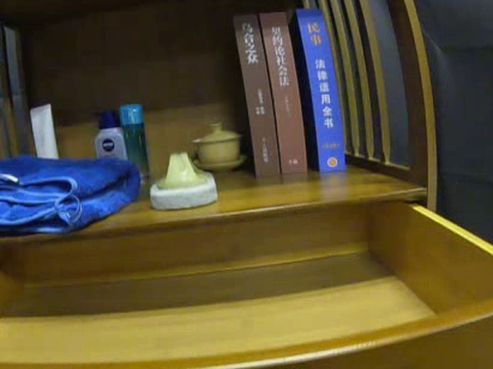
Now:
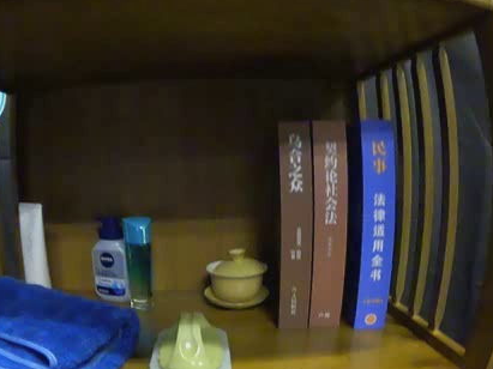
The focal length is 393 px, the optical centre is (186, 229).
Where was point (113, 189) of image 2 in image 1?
[107, 94]
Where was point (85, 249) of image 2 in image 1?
[89, 141]
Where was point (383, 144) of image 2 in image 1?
[316, 25]
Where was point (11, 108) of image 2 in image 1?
[17, 40]
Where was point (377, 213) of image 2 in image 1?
[320, 74]
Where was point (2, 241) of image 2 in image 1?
[19, 141]
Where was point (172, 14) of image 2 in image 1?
out of view
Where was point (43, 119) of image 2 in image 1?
[44, 46]
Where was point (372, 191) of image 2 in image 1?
[313, 58]
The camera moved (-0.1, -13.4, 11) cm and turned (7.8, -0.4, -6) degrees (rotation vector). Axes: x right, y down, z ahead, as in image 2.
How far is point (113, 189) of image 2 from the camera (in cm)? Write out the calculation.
Same point in image 1: (107, 94)
Lens distortion: too large to triangulate
Depth by eye: about 58.6 cm
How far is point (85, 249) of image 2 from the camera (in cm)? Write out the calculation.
Same point in image 1: (89, 141)
Lens distortion: too large to triangulate
Depth by eye: about 60.5 cm
